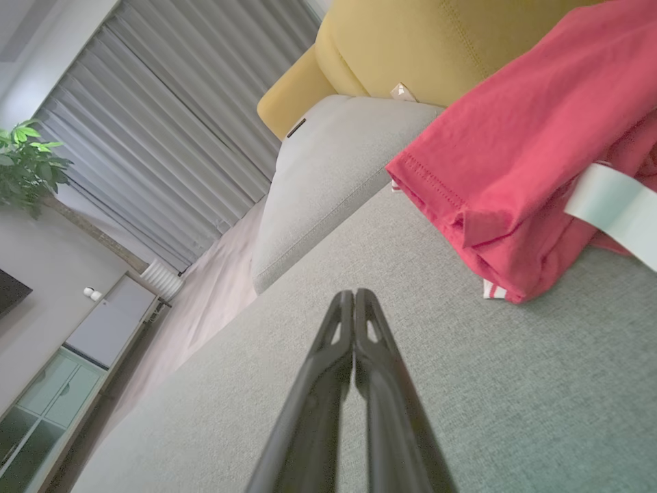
### Which sits in front relative to the camera, point 569,227 or point 204,333? Reply in plain English.
Point 569,227, by the look of it.

### I want to know how far point 196,180 is from the camera. Measure in centimeters. Reply in plain English.
Somewhere near 383cm.

### How far away does point 244,88 sit from the point where this was shot in centimeters? Reply in plain English.
About 351cm.

